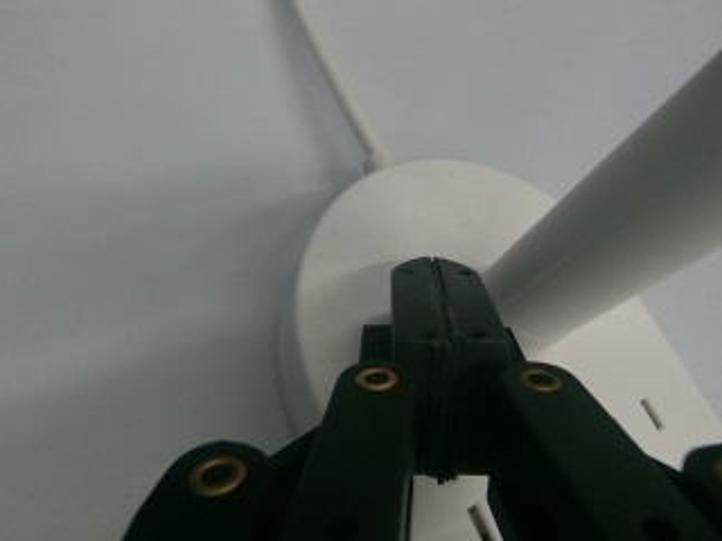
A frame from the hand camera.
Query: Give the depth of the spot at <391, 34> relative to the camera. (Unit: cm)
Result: 21 centimetres.
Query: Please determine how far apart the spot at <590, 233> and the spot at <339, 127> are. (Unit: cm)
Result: 11 centimetres.
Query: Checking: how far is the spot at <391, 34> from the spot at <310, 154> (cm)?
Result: 8 centimetres.
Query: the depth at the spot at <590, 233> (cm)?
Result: 8 centimetres.
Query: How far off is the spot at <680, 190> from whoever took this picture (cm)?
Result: 6 centimetres.
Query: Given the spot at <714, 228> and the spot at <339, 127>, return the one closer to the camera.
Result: The spot at <714, 228>.
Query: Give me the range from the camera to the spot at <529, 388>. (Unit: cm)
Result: 7 centimetres.
